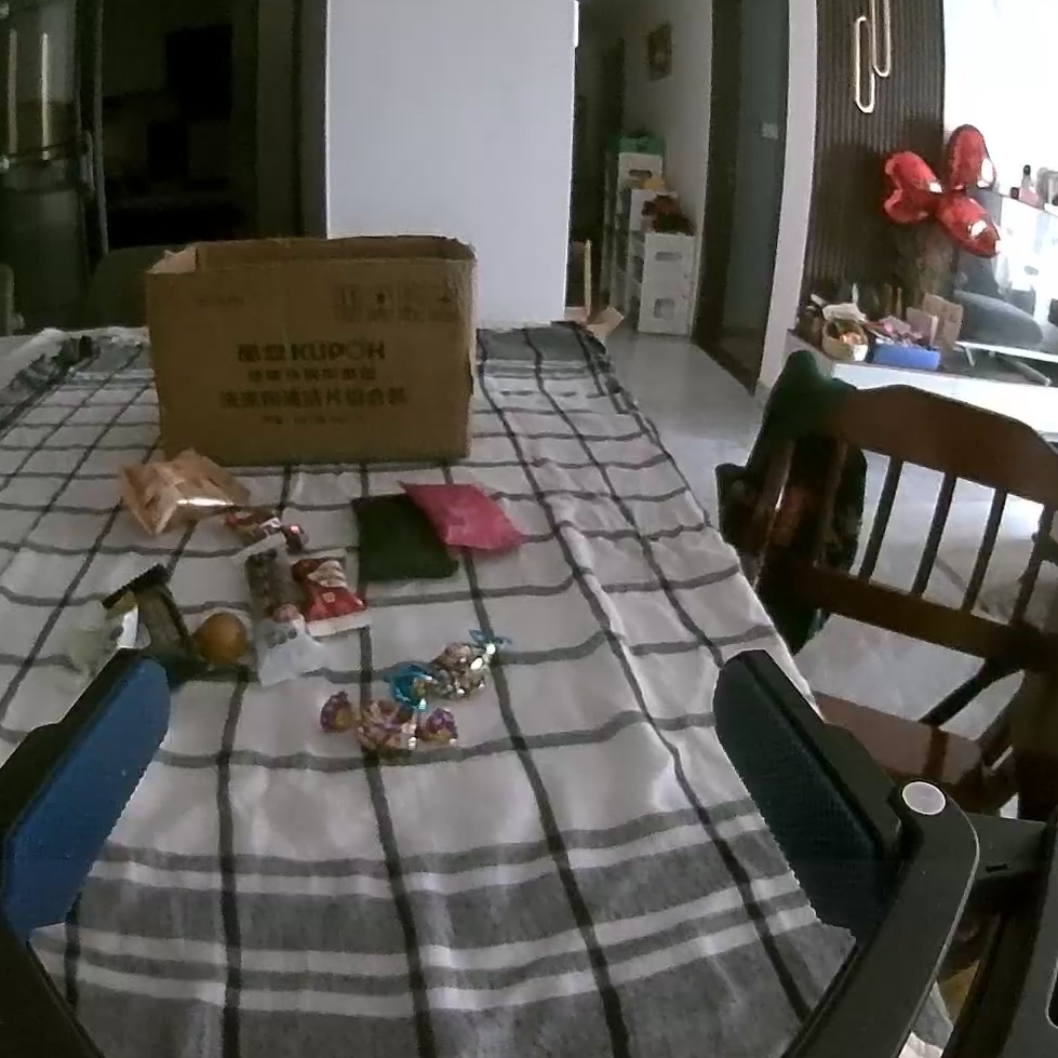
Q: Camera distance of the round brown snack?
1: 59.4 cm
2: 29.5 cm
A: 2: 29.5 cm
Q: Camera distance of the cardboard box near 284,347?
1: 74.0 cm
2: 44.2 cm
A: 2: 44.2 cm
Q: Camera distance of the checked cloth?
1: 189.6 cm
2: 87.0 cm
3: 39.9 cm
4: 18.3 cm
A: 4: 18.3 cm
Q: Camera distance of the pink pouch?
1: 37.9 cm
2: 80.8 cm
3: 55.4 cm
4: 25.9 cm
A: 1: 37.9 cm
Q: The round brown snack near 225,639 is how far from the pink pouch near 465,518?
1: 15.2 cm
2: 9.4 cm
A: 1: 15.2 cm
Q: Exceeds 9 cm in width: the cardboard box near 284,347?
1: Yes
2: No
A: 1: Yes
